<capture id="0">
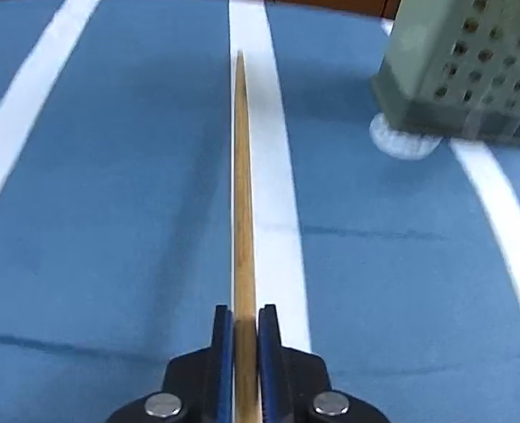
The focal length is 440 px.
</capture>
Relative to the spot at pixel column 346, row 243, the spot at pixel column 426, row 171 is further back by 40 millimetres.
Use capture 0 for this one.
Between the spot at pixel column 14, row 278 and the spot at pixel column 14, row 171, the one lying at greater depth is the spot at pixel column 14, row 171.
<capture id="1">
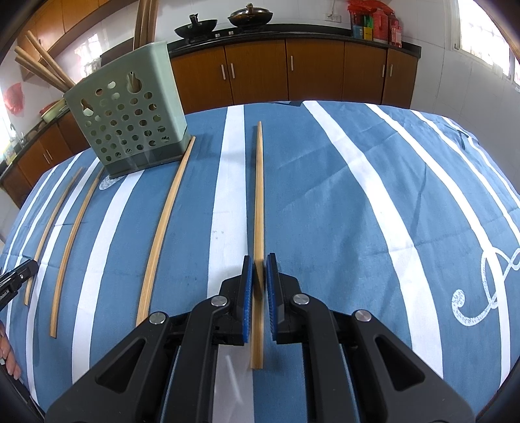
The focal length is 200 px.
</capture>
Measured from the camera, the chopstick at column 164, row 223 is 154 millimetres away.
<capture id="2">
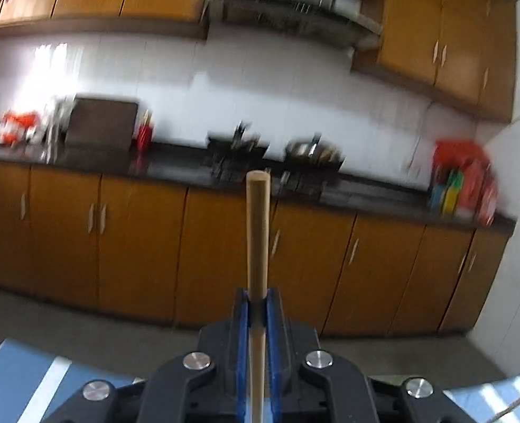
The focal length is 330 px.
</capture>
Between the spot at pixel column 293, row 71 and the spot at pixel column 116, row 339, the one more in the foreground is the spot at pixel column 116, row 339.
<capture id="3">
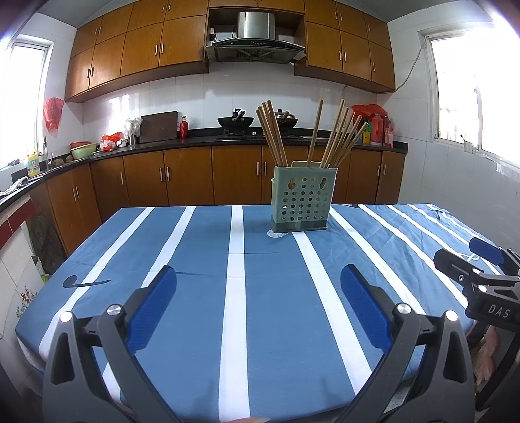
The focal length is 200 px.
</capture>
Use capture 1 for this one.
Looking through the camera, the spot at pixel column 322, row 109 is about 286 millimetres away.
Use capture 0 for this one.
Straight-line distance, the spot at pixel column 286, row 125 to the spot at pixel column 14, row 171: 137 millimetres.
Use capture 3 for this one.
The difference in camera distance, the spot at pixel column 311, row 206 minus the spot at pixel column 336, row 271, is 107 millimetres.
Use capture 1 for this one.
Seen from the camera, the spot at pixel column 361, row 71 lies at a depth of 1042 millimetres.
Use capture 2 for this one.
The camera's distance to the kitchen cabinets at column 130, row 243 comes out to 1323 millimetres.
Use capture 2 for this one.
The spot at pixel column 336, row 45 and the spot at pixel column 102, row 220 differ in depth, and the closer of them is the spot at pixel column 102, row 220.
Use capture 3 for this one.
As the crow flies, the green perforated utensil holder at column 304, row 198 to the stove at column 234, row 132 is 1402 millimetres.
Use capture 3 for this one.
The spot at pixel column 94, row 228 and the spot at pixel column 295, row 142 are 1861 millimetres apart.
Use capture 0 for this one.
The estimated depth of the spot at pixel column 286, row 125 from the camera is 226 millimetres.
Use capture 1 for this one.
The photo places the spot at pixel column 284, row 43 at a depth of 901 millimetres.
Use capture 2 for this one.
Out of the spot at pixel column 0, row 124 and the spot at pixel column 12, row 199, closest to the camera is the spot at pixel column 12, row 199.
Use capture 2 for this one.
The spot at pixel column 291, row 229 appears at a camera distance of 1400 millimetres.
